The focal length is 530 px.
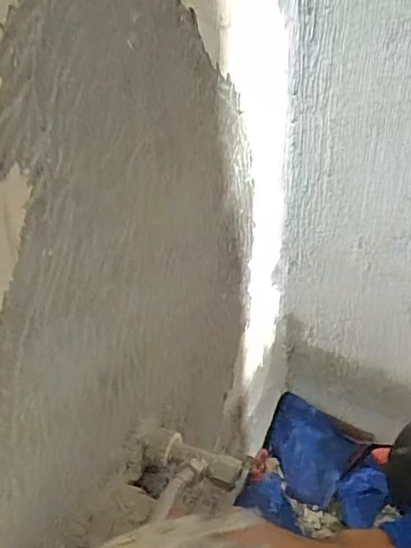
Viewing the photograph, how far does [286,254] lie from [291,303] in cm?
8.8

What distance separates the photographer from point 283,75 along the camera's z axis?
24.73 inches

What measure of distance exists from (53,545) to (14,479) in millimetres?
97

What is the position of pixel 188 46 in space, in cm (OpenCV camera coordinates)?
(-1.2, -17.3, 42.7)

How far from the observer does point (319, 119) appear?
0.646m

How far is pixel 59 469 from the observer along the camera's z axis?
14.89 inches

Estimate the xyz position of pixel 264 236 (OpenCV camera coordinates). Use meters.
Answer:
(0.084, -0.052, 0.756)

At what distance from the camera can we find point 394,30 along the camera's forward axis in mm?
558

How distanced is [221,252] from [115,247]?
196mm

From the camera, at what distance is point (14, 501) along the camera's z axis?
0.342 m

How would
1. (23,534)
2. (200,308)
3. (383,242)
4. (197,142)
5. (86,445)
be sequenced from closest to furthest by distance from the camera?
(23,534) < (86,445) < (197,142) < (200,308) < (383,242)

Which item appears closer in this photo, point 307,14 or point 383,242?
point 307,14

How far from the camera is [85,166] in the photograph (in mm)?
341

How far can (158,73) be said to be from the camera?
39.5cm

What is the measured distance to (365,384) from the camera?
844 millimetres

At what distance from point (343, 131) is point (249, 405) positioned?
15.60 inches

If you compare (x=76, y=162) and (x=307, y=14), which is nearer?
(x=76, y=162)

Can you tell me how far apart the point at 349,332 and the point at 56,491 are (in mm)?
535

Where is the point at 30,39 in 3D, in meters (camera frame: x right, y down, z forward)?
(-0.089, -0.118, 0.288)

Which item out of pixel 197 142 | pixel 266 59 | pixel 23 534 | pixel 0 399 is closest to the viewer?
pixel 0 399

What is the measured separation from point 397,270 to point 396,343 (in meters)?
0.127

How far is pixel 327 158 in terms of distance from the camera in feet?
2.183

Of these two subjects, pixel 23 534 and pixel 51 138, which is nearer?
pixel 51 138
